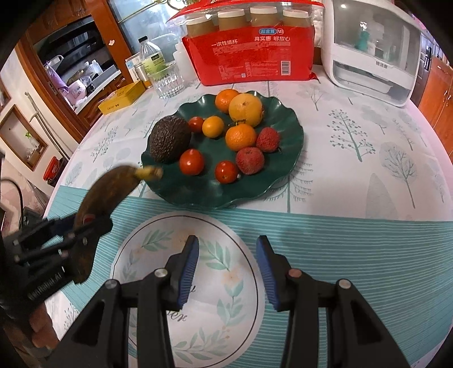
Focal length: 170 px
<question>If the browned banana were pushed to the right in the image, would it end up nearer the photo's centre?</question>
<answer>yes</answer>
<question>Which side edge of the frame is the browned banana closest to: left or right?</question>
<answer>left</answer>
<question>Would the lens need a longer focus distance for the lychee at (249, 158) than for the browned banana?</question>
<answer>yes</answer>
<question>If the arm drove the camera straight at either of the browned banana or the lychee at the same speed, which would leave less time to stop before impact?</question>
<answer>the browned banana</answer>
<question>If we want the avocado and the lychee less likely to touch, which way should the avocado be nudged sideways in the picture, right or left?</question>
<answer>left</answer>
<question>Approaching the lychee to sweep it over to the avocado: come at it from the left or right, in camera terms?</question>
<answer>right</answer>
